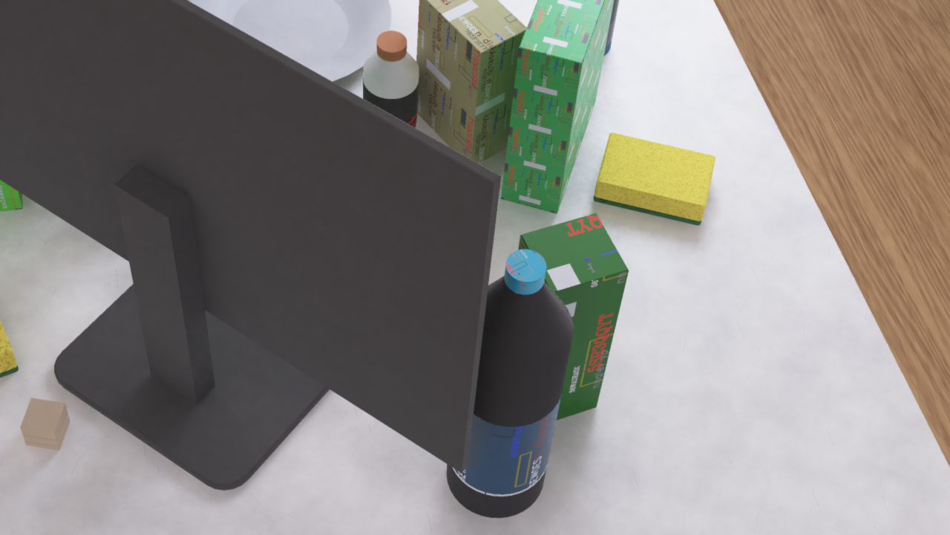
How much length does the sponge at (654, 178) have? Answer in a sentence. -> The longest measurement of the sponge at (654, 178) is around 0.11 m.
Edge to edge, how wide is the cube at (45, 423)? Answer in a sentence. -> The width across the cube at (45, 423) works out to 0.04 m.
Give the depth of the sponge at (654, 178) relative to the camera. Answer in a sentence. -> The z-distance from the camera to the sponge at (654, 178) is 1.56 m.
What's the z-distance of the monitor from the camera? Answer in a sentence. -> In this image, the depth of the monitor is roughly 1.18 m.
